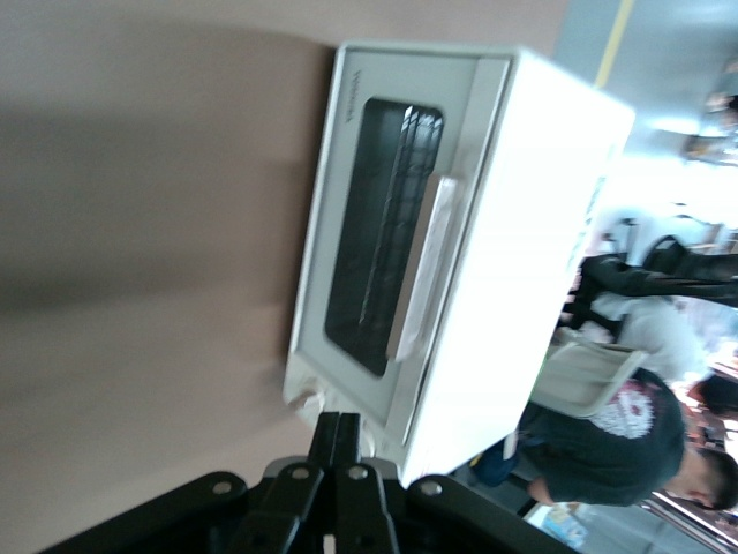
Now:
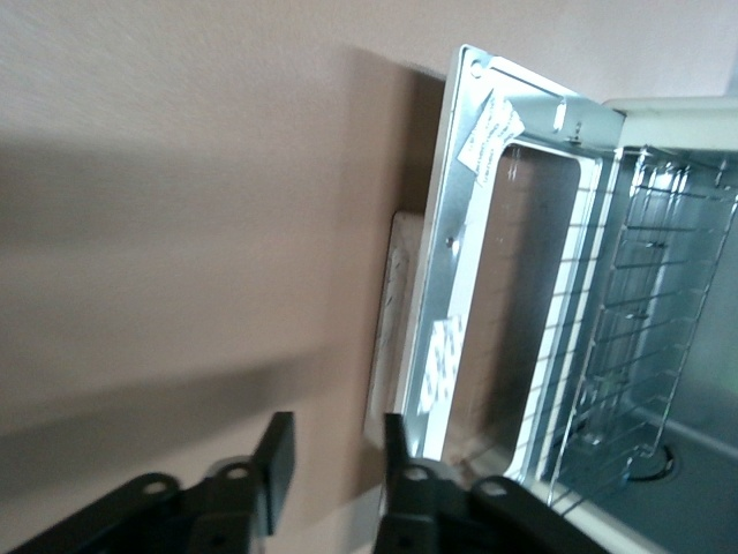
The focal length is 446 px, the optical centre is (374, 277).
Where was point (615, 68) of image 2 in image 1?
[391, 17]
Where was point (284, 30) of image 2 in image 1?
out of view
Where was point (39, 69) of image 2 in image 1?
out of view
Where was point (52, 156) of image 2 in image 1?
out of view
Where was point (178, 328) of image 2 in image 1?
out of view
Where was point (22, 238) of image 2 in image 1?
out of view
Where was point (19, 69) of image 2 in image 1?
out of view
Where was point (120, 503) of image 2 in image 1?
on the gripper
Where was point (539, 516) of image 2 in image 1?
on the gripper
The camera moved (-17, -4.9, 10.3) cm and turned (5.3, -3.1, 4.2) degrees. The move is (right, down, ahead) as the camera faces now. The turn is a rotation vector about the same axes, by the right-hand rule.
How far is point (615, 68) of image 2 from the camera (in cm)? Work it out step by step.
Same point in image 1: (391, 17)
Lens distortion: small
Without the rotation = (391, 17) rotated by (-5.3, 3.1, -4.2) degrees = (397, 68)
Parallax in x = 397 - 615 = -218 px
Pixels from centre = 397 - 374 = 23 px
Depth = (focal length · move right - pixels from centre · move ahead) / parallax = (446 · (-17) - 23 · 10.3) / (-218) = (-7582 - 236.9) / (-218) = -7818.9 / (-218) = 35.9 cm
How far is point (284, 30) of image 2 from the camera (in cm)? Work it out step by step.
Same point in image 1: out of view, so can't triangulate
Depth ≈ 17.0 cm
